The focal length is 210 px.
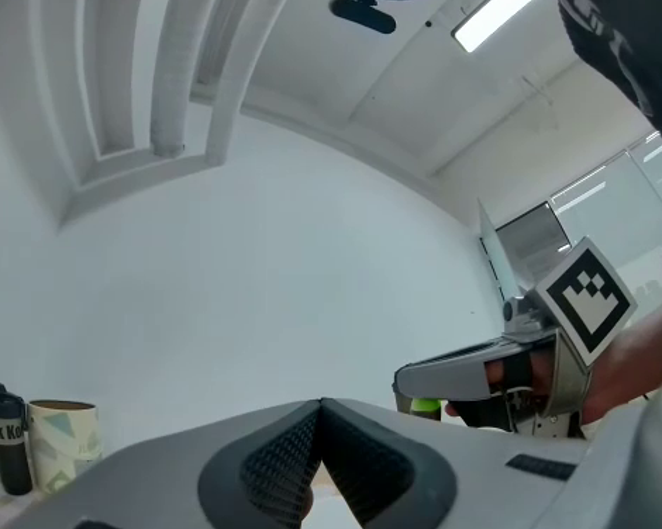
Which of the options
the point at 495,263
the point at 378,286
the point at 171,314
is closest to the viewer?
the point at 171,314

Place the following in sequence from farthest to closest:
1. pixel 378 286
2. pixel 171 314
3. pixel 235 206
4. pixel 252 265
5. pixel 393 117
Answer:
1. pixel 393 117
2. pixel 378 286
3. pixel 235 206
4. pixel 252 265
5. pixel 171 314

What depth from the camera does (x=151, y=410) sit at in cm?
36.0

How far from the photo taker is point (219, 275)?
0.63 metres

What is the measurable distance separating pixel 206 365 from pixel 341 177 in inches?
46.10

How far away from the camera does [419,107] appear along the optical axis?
2.11 metres

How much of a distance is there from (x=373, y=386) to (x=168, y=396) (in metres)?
0.69

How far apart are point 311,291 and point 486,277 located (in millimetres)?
1917

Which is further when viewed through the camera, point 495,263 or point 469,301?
point 495,263

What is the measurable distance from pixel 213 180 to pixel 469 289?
181.1 centimetres

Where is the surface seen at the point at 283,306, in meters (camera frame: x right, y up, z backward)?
(-0.160, -0.139, -0.695)

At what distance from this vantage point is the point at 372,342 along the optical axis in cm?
81.1

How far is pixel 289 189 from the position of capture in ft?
3.21

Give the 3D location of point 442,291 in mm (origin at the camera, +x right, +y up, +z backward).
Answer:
(715, -163, -1263)

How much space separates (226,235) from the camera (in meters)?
0.70

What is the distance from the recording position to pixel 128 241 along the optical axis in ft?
1.70

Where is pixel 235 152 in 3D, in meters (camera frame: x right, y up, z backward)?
(-0.447, 0.548, -0.924)

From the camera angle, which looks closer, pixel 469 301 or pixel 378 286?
pixel 378 286

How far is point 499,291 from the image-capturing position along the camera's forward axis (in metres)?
1.91

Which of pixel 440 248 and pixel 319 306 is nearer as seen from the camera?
pixel 319 306

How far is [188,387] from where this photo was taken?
1.434 ft

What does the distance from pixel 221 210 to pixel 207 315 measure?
0.41 meters

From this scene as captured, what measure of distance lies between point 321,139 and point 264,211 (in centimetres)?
106.1
